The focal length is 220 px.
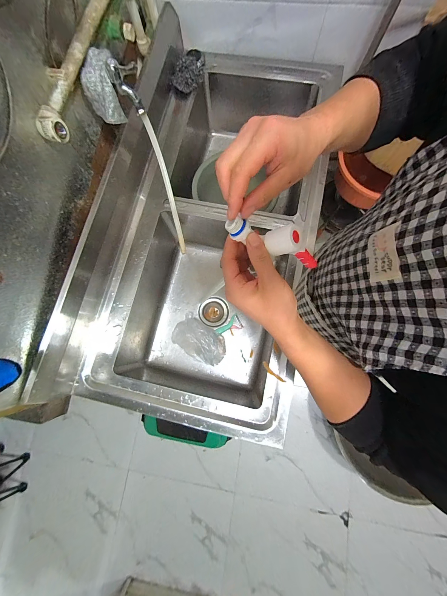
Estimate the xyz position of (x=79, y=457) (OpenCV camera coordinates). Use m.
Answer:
(-0.797, 0.885, 1.218)

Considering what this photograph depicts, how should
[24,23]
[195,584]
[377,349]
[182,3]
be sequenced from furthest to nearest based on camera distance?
[195,584] → [182,3] → [24,23] → [377,349]

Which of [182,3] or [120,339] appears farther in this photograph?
[182,3]

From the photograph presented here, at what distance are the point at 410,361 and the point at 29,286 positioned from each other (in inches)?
25.52

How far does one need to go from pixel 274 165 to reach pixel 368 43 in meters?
0.884

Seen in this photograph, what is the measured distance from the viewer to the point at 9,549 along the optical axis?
3.696ft

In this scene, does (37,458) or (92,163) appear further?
(37,458)

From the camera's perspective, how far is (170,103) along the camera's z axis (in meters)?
0.756

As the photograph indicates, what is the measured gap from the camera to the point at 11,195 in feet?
1.321

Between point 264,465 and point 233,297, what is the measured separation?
53.19 inches

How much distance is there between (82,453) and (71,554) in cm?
47.6

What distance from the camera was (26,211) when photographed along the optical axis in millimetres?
438

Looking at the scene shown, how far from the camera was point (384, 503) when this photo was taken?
117.0 centimetres

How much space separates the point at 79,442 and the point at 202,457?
70.1cm

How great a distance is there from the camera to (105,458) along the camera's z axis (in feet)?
4.022

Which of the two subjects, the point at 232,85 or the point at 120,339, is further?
the point at 232,85

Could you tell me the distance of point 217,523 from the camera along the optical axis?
1.173 m

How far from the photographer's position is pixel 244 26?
720mm

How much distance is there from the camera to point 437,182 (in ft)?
0.700

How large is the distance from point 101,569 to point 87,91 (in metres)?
1.991

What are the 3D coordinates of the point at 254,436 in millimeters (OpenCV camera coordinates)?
(76, 346, 550)

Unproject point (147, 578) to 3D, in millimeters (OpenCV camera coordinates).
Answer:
(-394, 1449, 1131)

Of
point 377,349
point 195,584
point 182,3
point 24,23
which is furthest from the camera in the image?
point 195,584
